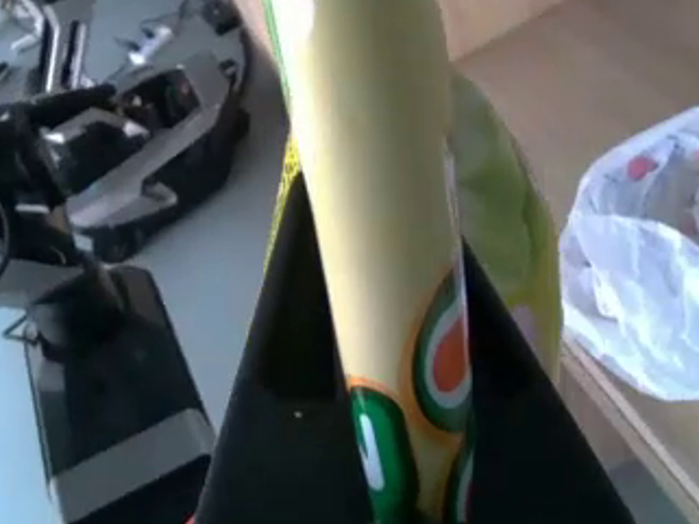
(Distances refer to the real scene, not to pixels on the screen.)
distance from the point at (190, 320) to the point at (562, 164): 4 feet
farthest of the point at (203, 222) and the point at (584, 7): the point at (203, 222)
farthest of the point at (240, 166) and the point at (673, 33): the point at (240, 166)
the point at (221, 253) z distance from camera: 6 feet
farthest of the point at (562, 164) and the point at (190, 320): the point at (190, 320)
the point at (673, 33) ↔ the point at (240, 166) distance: 5 feet
